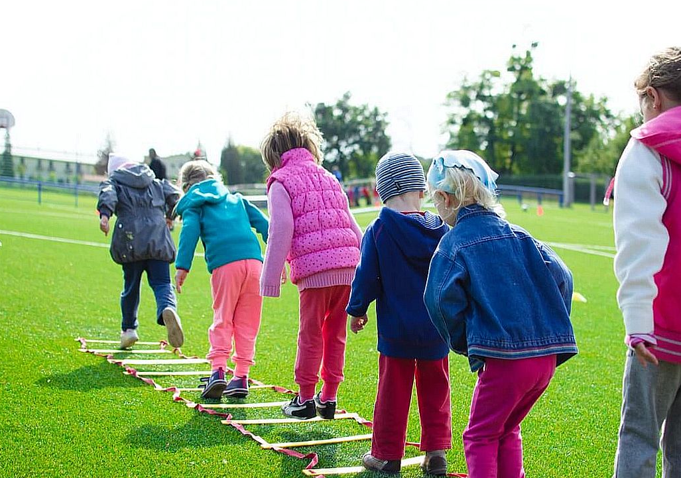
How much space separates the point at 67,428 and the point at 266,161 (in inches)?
85.5

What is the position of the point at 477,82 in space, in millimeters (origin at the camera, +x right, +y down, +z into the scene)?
(12156, -13859, 68693)

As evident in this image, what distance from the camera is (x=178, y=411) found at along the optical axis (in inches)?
208

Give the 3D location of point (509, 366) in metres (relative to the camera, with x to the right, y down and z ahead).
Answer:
(0.73, 0.55, 3.36)

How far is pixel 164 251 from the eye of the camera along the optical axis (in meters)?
7.43

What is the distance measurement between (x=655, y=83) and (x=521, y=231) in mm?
846

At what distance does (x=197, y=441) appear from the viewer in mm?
4595

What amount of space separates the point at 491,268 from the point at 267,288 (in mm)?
2194

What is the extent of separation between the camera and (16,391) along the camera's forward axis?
548 cm

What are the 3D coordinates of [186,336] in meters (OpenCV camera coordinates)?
(-1.65, 1.04, 8.32)

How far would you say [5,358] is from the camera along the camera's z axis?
6.45 metres

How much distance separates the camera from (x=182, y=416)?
516 centimetres

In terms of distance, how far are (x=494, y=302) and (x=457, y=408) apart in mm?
2333

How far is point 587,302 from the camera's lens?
10.7 m

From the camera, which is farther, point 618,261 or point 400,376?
point 400,376

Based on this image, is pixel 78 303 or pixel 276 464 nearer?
pixel 276 464

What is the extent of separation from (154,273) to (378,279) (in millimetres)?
3758

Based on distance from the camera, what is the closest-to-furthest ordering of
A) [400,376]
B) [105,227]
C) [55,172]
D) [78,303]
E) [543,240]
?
[400,376], [105,227], [78,303], [543,240], [55,172]

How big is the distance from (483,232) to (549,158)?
215ft

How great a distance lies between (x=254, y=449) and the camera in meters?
4.50

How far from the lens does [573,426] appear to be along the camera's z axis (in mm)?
5162

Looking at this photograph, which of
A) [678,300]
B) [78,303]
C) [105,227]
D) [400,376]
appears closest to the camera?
[678,300]

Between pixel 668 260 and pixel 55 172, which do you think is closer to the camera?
pixel 668 260
